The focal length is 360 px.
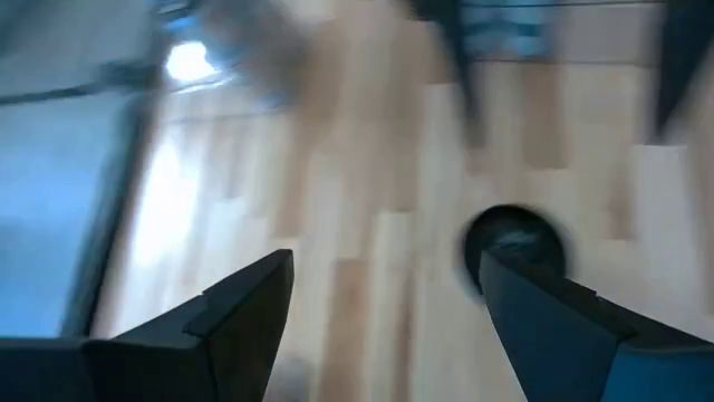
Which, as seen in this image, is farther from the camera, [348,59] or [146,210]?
[146,210]

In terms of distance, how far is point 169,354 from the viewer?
4.9cm

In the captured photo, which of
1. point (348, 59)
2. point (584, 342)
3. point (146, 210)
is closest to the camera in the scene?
point (584, 342)

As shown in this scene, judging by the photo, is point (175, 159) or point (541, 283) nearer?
point (541, 283)

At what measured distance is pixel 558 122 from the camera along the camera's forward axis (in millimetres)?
336

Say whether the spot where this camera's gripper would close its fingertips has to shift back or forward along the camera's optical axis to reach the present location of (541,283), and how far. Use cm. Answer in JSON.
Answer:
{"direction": "back", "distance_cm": 2.9}

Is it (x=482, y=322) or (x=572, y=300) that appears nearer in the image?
(x=572, y=300)

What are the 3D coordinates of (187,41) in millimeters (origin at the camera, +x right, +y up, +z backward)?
(-159, 150, -331)

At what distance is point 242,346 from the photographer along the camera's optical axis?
0.072m

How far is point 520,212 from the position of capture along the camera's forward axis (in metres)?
0.327

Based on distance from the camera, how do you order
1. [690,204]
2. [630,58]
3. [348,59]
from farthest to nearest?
[348,59] > [630,58] > [690,204]

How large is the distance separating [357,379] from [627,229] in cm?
26.8

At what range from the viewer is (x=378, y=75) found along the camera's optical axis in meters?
0.415

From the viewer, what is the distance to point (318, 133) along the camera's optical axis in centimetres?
42.1

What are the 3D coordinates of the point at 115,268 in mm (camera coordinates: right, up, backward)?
(-319, -84, -468)

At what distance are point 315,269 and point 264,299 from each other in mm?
300

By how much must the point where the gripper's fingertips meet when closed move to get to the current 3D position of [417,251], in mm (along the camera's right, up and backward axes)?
(46, -27, -239)

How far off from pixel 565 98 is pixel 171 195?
468mm

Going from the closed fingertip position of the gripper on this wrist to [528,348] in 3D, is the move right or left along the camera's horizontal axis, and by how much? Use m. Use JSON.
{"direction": "right", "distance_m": 0.029}

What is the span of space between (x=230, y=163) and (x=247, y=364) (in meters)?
0.411

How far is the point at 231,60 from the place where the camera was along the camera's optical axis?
0.365m

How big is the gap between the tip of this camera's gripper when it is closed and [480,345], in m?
0.244

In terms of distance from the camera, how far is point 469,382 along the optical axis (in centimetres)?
30.5

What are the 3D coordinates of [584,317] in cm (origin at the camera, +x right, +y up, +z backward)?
(4.1, -2.1, -6.5)

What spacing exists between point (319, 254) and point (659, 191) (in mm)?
309

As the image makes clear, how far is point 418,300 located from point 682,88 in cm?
25.0

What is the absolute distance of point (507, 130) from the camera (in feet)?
1.149
